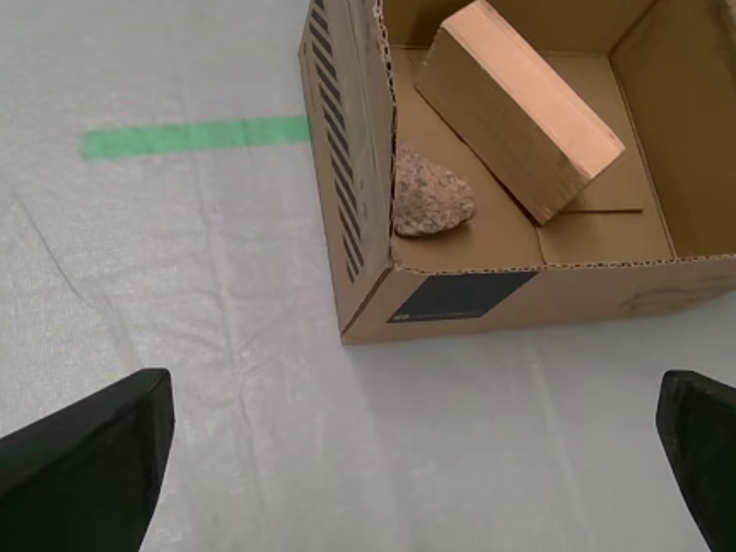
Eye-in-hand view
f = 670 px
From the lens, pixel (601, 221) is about 0.44 metres away.
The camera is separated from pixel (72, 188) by 0.37 metres.
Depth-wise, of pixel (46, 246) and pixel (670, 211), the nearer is pixel (46, 246).
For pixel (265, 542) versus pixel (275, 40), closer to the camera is pixel (265, 542).
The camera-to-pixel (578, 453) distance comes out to 0.38 metres.
